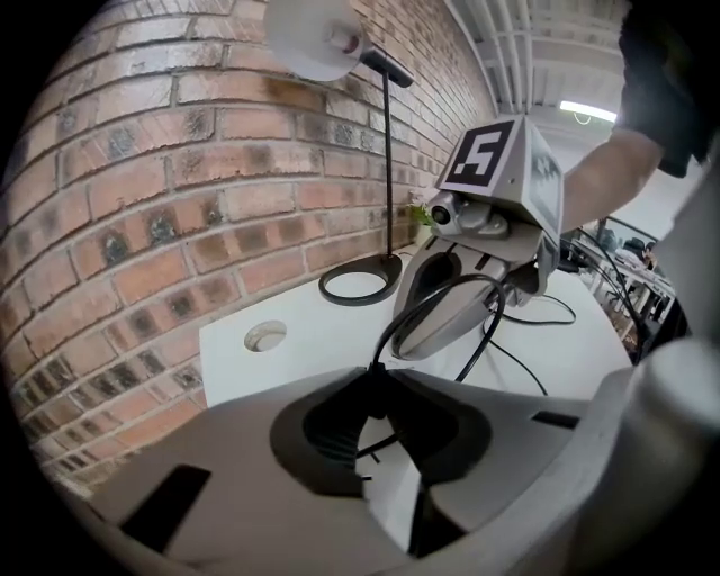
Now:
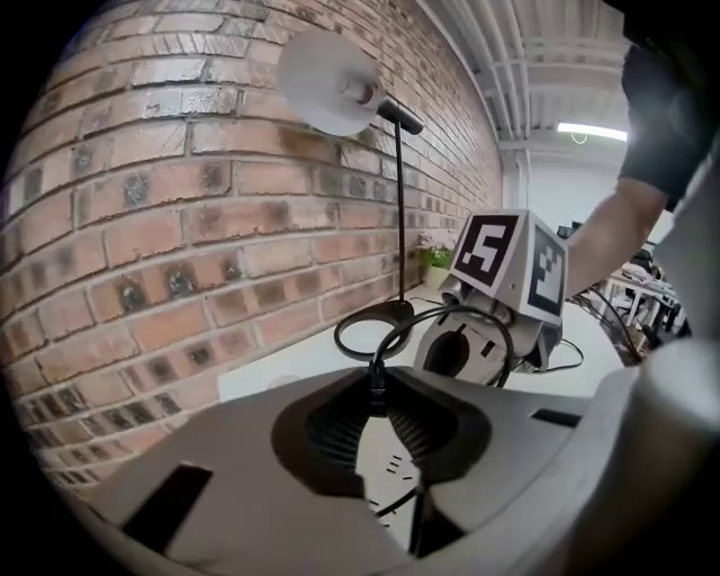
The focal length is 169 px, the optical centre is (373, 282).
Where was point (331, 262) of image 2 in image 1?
[315, 210]
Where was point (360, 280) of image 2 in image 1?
[347, 232]
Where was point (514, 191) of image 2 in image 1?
hidden
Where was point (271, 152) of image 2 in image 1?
[256, 99]
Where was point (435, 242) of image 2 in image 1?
[426, 200]
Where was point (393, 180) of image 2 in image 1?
[381, 132]
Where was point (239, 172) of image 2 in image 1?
[222, 118]
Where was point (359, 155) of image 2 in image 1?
[346, 105]
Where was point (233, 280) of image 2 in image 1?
[214, 224]
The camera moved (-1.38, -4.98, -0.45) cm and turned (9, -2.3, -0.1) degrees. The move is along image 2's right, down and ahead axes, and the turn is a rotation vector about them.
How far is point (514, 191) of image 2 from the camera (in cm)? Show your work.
In image 1: hidden, so can't triangulate
Depth by eye ≈ 244.8 cm
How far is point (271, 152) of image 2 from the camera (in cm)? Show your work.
In image 1: (256, 99)
Lens distortion: too large to triangulate
Depth by eye ≈ 19.3 cm
